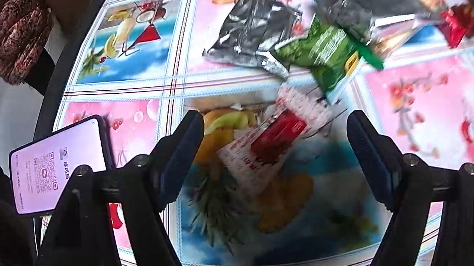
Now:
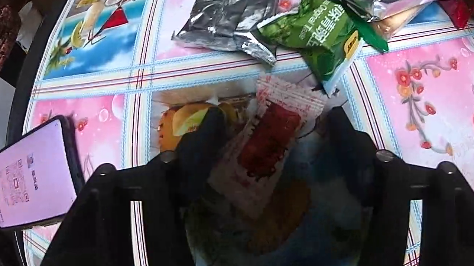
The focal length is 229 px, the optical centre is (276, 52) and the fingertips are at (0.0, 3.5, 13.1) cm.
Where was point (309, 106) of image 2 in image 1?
[317, 113]
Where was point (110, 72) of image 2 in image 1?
[144, 80]
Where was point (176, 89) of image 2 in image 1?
[205, 97]
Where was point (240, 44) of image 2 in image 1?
[260, 61]
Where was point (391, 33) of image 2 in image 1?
[387, 53]
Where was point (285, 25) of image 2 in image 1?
[297, 46]
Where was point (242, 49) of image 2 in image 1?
[262, 66]
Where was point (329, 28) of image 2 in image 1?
[332, 50]
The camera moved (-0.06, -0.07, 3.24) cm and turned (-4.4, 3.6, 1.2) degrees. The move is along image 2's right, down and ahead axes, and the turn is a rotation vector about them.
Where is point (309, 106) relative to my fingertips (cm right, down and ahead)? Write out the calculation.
Same point in image 1: (317, 113)
Lens distortion: too large to triangulate
Depth by eye ≈ 11.8 cm
Right of the camera ≈ 1.8 cm
Down from the camera ≈ 2.9 cm
From the fingertips = (right, down, depth) - fingertips = (1.8, 2.9, 11.8) - (0.0, 3.5, 13.1) = (1.8, -0.6, -1.3) cm
Between the fingers? yes
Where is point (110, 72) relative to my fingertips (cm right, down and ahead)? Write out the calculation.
Same point in image 1: (144, 80)
Lens distortion: too large to triangulate
Depth by eye ≈ 14.4 cm
Right of the camera ≈ -13.0 cm
Down from the camera ≈ 1.5 cm
From the fingertips = (right, down, depth) - fingertips = (-13.0, 1.5, 14.4) - (0.0, 3.5, 13.1) = (-13.0, -2.0, 1.3) cm
Between the fingers? no
